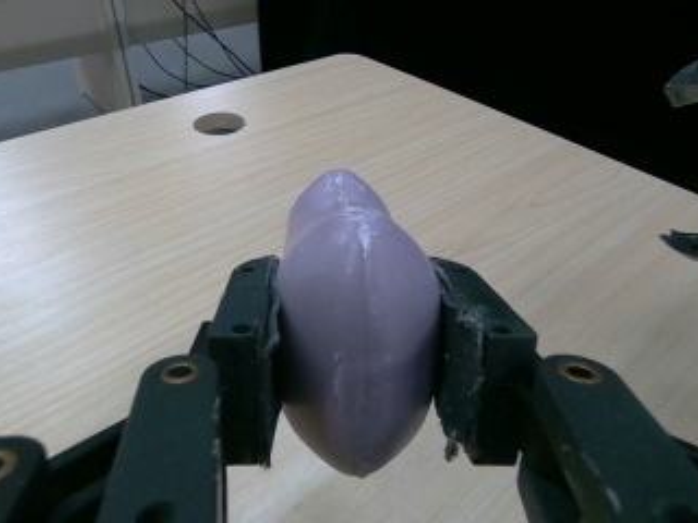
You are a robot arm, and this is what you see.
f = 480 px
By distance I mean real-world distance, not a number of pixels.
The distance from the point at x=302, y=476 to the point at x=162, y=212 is 23 cm.
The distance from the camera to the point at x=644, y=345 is 29 cm.
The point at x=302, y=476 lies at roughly 21 cm from the camera.
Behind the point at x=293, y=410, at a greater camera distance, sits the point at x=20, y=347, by 16 cm.
